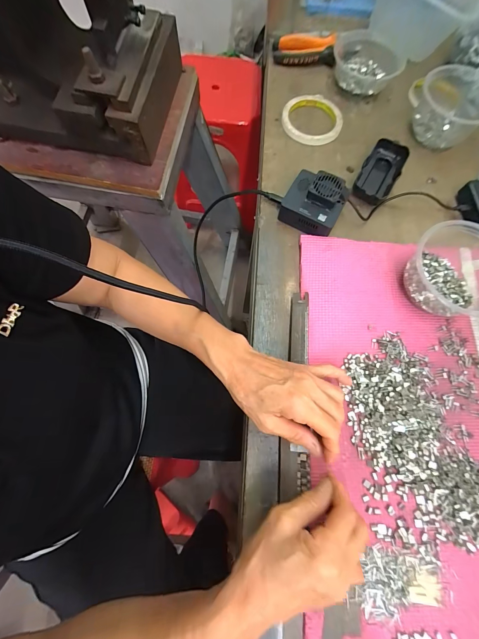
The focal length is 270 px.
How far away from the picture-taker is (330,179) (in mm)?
360

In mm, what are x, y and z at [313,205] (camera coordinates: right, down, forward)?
(100, -153, 361)

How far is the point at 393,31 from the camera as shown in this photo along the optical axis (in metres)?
0.44

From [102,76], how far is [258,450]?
512 millimetres

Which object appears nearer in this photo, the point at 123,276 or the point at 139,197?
the point at 123,276

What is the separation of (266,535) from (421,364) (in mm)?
255

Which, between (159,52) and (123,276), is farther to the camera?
(159,52)

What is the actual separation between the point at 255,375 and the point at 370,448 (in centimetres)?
15.9

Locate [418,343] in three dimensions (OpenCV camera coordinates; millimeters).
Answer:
(223, 30, 333)

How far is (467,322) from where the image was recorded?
34.4 centimetres

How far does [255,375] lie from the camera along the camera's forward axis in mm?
262

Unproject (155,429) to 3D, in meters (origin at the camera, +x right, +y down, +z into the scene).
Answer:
(-0.167, 0.220, 0.536)

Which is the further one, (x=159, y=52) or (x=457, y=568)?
(x=159, y=52)

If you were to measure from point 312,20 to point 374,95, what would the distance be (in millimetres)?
215

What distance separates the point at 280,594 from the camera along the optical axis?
0.20 m

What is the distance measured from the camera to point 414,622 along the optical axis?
0.25m

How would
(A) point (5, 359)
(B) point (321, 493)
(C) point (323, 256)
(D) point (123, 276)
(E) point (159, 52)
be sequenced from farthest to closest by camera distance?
(E) point (159, 52)
(C) point (323, 256)
(D) point (123, 276)
(B) point (321, 493)
(A) point (5, 359)

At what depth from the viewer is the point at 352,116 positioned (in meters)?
0.45

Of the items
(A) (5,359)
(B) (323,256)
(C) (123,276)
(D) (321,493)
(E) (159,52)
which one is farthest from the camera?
(E) (159,52)

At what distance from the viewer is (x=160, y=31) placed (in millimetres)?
423

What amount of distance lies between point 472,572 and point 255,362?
29.9cm

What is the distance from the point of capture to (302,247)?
0.37 meters

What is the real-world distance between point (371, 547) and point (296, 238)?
14.39 inches
